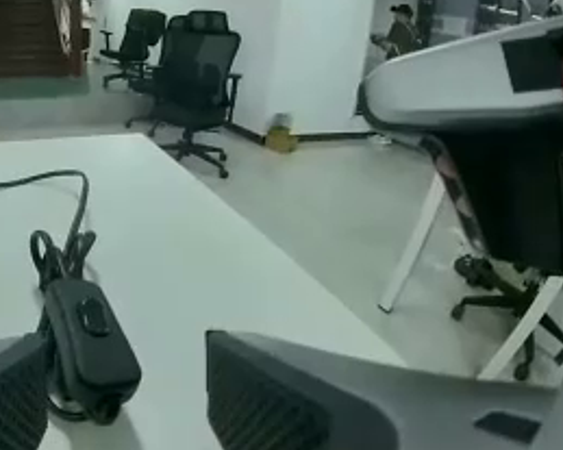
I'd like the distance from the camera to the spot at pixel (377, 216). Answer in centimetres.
Estimated at 238.8 cm.

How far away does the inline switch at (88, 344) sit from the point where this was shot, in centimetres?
Its depth is about 10.3 cm.

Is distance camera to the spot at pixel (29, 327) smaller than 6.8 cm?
Nope.

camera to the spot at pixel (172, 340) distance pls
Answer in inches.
Estimated at 6.7 in.

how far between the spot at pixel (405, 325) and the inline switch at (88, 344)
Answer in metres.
Estimated: 1.564 m.

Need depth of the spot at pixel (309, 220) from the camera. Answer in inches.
About 82.9 in.

